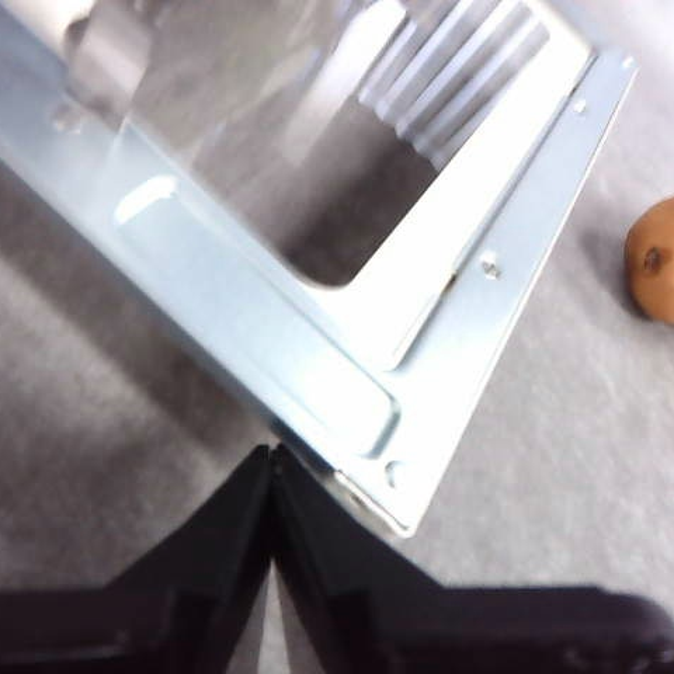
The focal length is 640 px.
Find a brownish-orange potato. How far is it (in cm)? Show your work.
Position in the image: (667, 246)
Opposite edges: (666, 200), (666, 322)
Span in pixels = 322 - 200 = 122 px
Physical span ≈ 5.6 cm
Depth = focal length × physical span / span in pixels = 640 × 5.6 / 122 = 29.4 cm
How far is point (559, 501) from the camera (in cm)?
22.3
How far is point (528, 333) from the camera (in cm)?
25.6
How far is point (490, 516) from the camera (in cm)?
20.4
